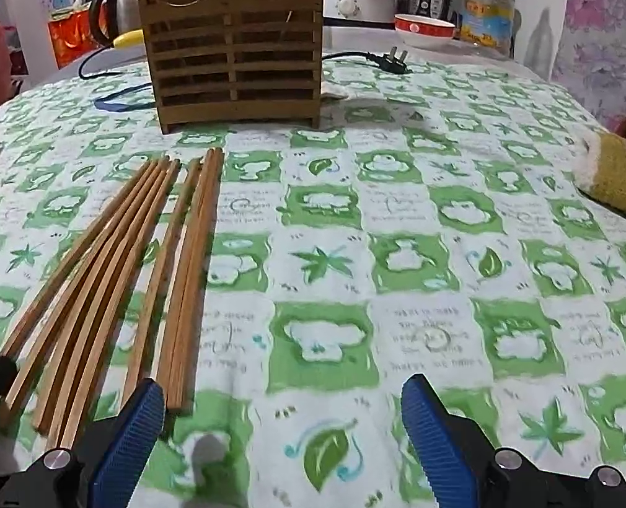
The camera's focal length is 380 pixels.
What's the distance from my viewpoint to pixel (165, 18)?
24.3 centimeters
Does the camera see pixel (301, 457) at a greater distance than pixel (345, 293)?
no
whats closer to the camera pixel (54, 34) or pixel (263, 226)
pixel (263, 226)
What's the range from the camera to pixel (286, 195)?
23.2 centimeters
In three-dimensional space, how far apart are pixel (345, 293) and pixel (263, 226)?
6.5 centimeters
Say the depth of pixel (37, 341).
14.3 centimeters
